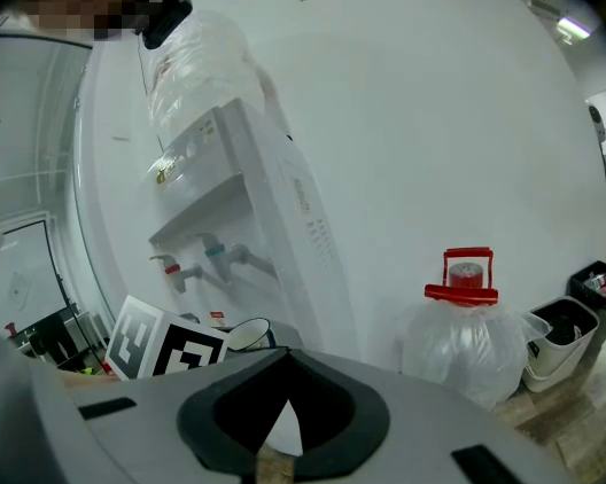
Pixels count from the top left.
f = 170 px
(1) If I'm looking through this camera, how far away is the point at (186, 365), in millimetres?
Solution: 98mm
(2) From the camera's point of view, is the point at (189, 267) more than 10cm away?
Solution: Yes
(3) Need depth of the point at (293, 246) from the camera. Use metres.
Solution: 0.200m
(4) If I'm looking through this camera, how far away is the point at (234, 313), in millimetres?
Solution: 263mm
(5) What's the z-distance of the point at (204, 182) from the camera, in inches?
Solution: 7.3in
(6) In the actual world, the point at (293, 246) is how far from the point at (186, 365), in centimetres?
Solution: 15.7cm
